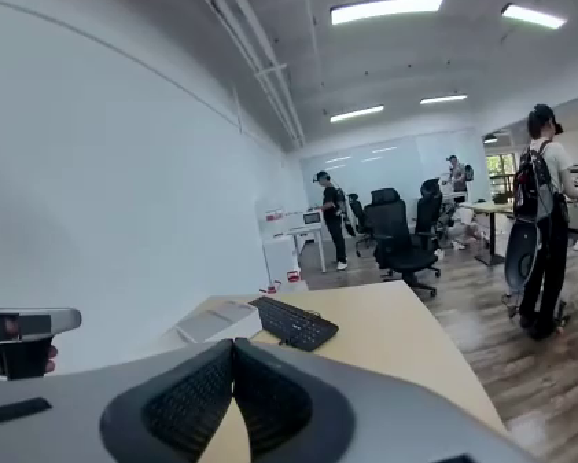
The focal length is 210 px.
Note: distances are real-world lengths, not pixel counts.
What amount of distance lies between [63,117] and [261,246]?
1.865 m

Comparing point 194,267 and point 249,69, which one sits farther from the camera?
point 249,69

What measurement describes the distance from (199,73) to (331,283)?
274.8cm

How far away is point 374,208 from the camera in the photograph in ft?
7.373

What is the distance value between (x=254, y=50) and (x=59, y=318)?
2.331 meters

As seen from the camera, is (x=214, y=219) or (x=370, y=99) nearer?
(x=214, y=219)

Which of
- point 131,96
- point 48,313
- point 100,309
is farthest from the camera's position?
point 131,96

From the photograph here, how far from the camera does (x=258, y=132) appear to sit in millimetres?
2855

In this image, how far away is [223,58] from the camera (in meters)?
1.969

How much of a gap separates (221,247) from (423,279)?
2338mm

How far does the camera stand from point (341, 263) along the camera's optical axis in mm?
3347

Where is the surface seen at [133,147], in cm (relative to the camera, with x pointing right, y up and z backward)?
(-63.9, 37.1, -68.5)

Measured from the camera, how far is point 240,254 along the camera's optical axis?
1.600 m

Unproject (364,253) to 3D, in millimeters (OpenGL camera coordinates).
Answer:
(1378, -390, -3807)

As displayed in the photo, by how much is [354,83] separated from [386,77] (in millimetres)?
725

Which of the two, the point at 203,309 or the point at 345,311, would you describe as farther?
the point at 203,309

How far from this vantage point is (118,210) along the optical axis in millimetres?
587

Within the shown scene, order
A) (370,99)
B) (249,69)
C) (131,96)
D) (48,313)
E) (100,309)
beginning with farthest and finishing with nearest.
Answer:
1. (370,99)
2. (249,69)
3. (131,96)
4. (100,309)
5. (48,313)

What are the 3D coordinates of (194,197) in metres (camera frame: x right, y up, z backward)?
(-0.537, 0.203, -1.096)

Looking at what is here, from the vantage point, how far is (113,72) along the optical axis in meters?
0.565

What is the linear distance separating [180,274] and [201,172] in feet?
2.204

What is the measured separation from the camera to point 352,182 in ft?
16.251

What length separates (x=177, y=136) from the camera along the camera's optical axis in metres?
1.008
